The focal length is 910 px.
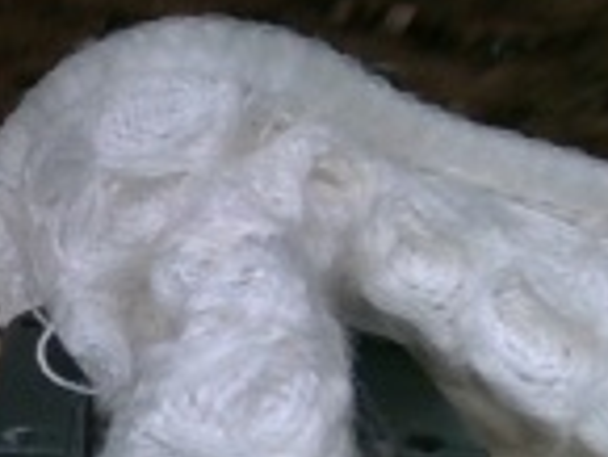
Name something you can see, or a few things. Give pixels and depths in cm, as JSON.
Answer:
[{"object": "white knitted cloth", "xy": [387, 283], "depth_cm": 8.3}]

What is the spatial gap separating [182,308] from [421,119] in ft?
0.09

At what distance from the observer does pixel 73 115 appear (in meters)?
0.08

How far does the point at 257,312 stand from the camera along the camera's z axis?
74 mm

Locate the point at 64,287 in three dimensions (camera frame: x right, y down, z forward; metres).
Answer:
(-0.021, 0.005, 0.080)

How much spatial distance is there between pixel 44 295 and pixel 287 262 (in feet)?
0.08

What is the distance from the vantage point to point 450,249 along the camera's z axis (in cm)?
8.4

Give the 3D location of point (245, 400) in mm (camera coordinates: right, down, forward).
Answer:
(-5, 13, 69)

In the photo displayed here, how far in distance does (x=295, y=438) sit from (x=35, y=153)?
3.4 cm

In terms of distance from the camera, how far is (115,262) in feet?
0.26

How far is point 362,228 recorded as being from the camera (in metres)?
0.08

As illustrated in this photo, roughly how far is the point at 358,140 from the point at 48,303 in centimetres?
3.2

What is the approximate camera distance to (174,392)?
0.229 ft

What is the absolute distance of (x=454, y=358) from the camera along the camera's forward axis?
87 mm

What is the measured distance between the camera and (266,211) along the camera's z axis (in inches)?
3.13
